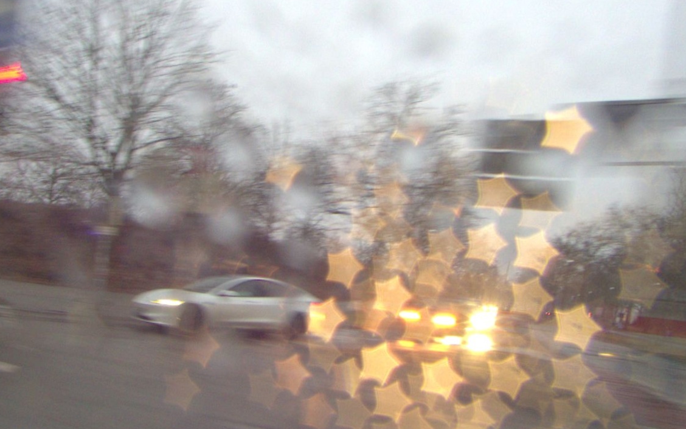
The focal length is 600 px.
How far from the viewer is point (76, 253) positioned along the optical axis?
24037 millimetres

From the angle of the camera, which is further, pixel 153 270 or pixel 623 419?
pixel 153 270

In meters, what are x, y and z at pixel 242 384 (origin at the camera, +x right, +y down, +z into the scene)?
(-1.37, 2.24, 7.94)

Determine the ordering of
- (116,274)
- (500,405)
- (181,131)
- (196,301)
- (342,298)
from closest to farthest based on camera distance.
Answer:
(500,405), (181,131), (196,301), (116,274), (342,298)

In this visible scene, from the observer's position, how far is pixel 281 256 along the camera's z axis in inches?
1462

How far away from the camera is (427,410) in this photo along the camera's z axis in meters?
7.88

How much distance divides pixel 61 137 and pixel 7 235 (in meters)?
4.82

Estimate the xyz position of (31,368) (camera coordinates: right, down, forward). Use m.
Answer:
(-3.94, 1.86, 7.20)

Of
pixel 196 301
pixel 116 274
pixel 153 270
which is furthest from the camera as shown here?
pixel 153 270

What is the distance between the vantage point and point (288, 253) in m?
39.3

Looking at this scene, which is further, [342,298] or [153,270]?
[342,298]

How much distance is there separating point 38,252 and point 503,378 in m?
19.6

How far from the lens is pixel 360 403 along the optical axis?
785 centimetres

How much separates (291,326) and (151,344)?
14.6 ft

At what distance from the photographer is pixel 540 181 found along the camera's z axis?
1386 cm

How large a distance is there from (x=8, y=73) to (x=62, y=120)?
66.1 ft

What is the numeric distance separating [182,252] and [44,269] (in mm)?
7460

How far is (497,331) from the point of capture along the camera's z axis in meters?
13.1

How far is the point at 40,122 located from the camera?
2209cm

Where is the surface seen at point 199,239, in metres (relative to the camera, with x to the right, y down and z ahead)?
(-7.07, 1.20, 29.25)

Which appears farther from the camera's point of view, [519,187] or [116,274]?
[116,274]

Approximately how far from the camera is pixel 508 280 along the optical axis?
1342 centimetres

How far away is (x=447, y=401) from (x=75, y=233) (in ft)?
71.2
